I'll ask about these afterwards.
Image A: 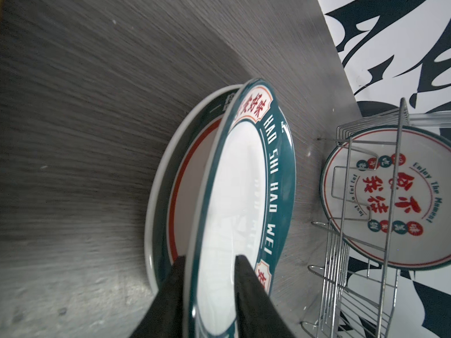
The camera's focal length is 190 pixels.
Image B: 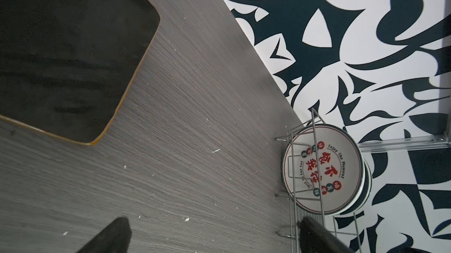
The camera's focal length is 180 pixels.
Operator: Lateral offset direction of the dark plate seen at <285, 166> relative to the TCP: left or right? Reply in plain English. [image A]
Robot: With the gripper as reference, the dark plate seen at <285, 166> sits to the right.
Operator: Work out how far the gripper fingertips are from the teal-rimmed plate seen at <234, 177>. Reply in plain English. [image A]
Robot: The distance separating the teal-rimmed plate seen at <234, 177> from the fingertips is 88 mm.
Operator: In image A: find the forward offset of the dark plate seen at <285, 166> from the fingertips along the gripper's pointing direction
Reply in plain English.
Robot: The axial distance from the jaws to the dark plate seen at <285, 166> is 134 mm.
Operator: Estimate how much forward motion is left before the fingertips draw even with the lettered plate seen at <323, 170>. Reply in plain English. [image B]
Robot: Along the gripper's pointing direction, the lettered plate seen at <323, 170> lies ahead of the fingertips by 270 mm.
